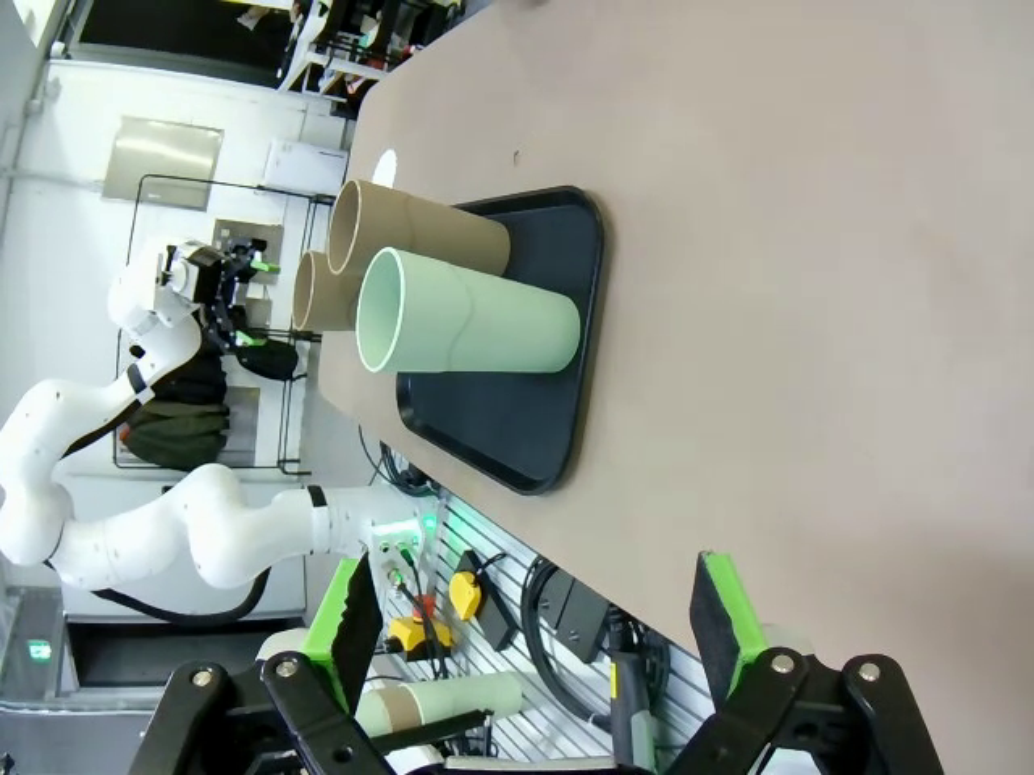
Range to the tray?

~54.5 cm

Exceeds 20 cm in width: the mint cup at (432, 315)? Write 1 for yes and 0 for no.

0

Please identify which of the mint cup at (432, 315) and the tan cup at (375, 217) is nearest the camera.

The mint cup

